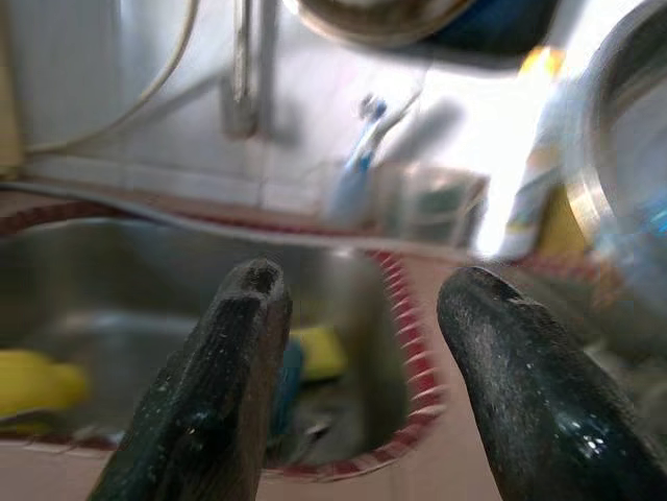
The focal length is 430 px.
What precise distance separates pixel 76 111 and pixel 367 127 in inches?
14.83

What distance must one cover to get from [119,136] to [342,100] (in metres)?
0.295

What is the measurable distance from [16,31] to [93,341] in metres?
0.385

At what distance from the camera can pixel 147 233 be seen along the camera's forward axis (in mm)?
499

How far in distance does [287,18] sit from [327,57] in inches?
2.56

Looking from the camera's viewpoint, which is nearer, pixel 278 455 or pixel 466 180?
pixel 278 455

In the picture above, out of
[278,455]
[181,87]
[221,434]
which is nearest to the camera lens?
[221,434]

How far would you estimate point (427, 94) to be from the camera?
52.7 cm

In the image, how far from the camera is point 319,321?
0.536 metres

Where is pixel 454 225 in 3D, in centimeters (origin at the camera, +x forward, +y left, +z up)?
(47.6, -13.5, 2.9)

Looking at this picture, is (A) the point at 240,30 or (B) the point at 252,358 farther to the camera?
(A) the point at 240,30

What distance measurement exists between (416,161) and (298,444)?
37.2 cm

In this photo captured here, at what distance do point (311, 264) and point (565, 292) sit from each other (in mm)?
321

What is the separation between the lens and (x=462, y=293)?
0.306 ft

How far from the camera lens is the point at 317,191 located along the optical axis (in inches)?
20.95

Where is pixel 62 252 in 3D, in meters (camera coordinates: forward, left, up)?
(0.470, 0.311, 0.000)

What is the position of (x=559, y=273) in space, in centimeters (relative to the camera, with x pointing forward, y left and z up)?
(51.7, -27.7, -2.8)

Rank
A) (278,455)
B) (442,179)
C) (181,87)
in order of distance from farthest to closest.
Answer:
(181,87) → (442,179) → (278,455)

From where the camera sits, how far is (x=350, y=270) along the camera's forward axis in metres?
0.501

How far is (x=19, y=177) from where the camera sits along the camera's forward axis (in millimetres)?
538

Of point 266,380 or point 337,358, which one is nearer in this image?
point 266,380

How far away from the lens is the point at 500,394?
7.2cm

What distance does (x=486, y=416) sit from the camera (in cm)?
7.9
